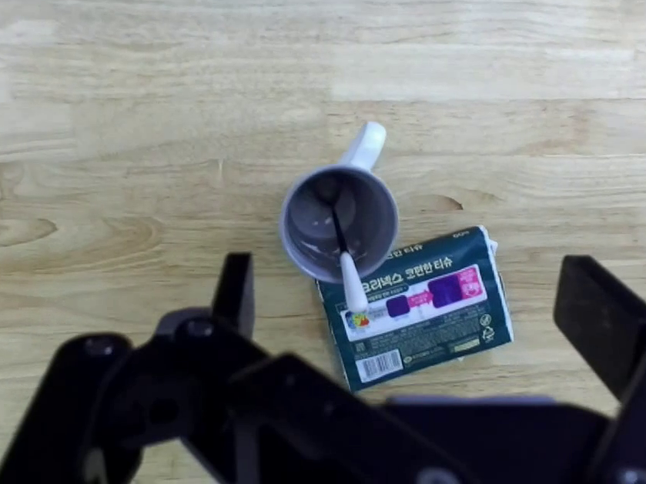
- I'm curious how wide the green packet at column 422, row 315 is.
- Approximately 112 mm.
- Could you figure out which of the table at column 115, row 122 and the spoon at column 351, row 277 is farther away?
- The table.
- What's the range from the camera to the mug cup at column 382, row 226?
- Approximately 420 mm.
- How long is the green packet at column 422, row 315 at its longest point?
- Approximately 158 mm.
